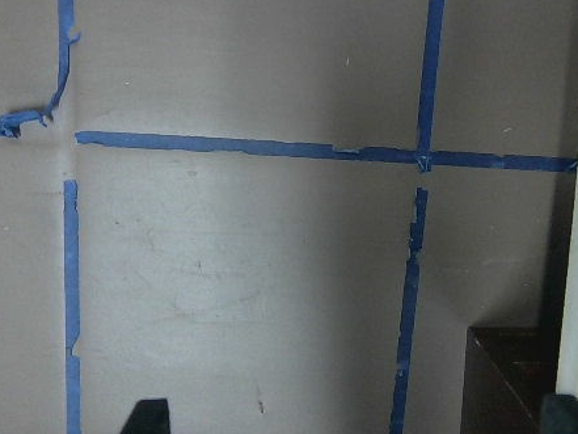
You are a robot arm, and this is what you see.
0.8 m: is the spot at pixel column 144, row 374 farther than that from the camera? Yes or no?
no
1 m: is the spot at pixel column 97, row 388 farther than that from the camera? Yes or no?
no
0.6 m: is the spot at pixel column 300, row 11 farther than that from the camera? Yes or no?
no
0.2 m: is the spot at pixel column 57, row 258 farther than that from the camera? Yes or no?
yes
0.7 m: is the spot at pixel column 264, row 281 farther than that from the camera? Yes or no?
no
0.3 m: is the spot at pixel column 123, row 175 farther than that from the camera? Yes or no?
yes
